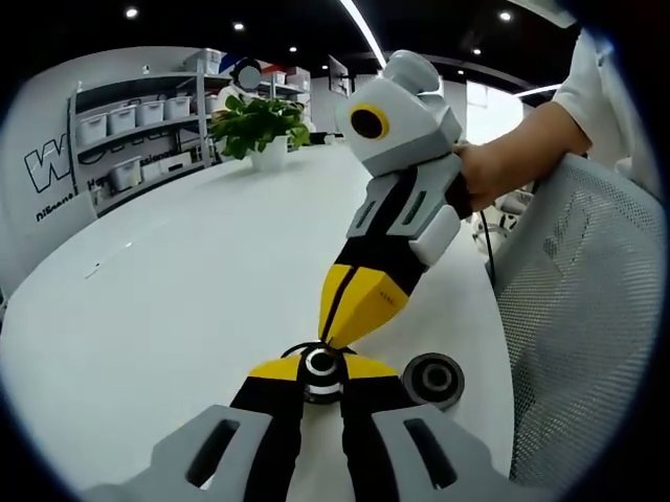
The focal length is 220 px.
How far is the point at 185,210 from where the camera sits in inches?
17.28

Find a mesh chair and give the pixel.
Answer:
(586, 313)

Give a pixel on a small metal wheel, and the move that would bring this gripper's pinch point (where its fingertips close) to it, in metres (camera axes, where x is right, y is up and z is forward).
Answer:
[321,367], offset (-0.009, -0.008, 0.003)

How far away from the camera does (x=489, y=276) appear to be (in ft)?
0.714

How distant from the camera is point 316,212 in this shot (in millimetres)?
372

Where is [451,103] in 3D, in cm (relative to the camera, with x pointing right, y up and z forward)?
(287.3, 364.2, 379.6)

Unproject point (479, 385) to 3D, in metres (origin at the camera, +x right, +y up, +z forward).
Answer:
(0.105, -0.093, 0.111)

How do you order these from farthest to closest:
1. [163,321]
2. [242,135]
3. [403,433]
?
1. [242,135]
2. [163,321]
3. [403,433]

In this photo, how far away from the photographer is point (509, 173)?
0.136 meters

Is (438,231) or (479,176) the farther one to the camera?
(479,176)

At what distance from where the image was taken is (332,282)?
134 millimetres

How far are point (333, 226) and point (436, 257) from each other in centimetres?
22.9

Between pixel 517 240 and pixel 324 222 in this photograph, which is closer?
pixel 517 240

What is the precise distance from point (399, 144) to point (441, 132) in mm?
30

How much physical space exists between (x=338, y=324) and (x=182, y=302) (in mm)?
176

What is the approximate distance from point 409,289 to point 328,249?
0.166 meters

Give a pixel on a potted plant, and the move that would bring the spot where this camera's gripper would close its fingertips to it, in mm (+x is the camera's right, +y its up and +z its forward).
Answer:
(257, 123), offset (-253, 496, 502)

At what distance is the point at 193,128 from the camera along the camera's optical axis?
205.5 centimetres

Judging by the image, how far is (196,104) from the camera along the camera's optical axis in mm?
1663

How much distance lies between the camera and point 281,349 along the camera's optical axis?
0.151 meters
